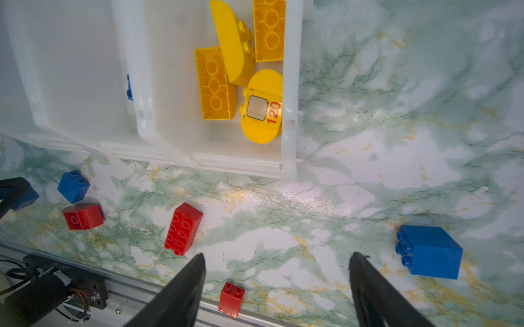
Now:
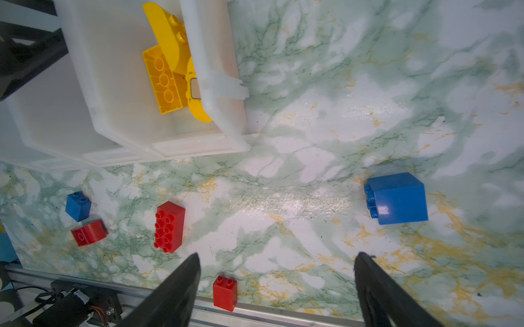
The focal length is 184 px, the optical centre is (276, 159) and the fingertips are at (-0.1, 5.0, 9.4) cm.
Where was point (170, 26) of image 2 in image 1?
[238, 33]
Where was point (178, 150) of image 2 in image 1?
[219, 163]
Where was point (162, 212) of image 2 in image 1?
[180, 215]
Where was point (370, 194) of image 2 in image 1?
[407, 244]
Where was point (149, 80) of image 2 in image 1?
[197, 81]
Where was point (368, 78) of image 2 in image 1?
[429, 136]
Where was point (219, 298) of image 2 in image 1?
[224, 303]
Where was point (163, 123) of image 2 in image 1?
[202, 129]
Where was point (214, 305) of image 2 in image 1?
[218, 309]
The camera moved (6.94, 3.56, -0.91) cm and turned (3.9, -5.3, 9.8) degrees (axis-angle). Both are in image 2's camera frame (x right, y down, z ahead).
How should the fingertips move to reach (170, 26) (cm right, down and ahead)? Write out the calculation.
In image 1: (238, 33)
Lens distortion: small
Without the rotation = (238, 33) rotated by (-3.9, 5.3, -9.8) degrees = (238, 59)
Shift in x = 238 - 170 = 68 px
Pixels from centre = 238 - 276 = -38 px
Depth = (focal length * move right - pixels from centre * move ahead) / shift = (184 * 6.94 - (-38) * (-0.91)) / 68 = (1276.96 - 34.58) / 68 = 1242.38 / 68 = 18.3 cm
Right of the camera: about -10.6 cm
Down from the camera: about -12.4 cm
From the fingertips = (right, down, depth) - fingertips = (-10.6, -12.4, 18.3) - (-0.1, 5.0, 9.4) = (-10.5, -17.4, 8.9) cm
Would closing now pinch that exact spot? no
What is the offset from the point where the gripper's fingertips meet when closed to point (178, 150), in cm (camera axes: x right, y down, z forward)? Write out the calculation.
In image 1: (219, 163)
Lens distortion: small
Without the rotation = (219, 163) rotated by (-3.9, 5.3, -9.8) degrees = (239, 183)
Shift in x = 239 - 178 = 61 px
Pixels from centre = 239 - 276 = -37 px
Depth = (focal length * move right - pixels from centre * move ahead) / shift = (184 * 6.94 - (-37) * (-0.91)) / 61 = (1276.96 - 33.67) / 61 = 1243.29 / 61 = 20.4 cm
Right of the camera = (x - centre x) * depth / focal length = (178 - 276) * 20.4 / 184 = -10.9 cm
Down from the camera = (y - centre y) * depth / focal length = (150 - 159) * 20.4 / 184 = -1.0 cm
From the fingertips = (right, down, depth) - fingertips = (-10.9, -1.0, 20.4) - (-0.1, 5.0, 9.4) = (-10.8, -6.0, 11.0) cm
Would closing now pinch that exact spot? no
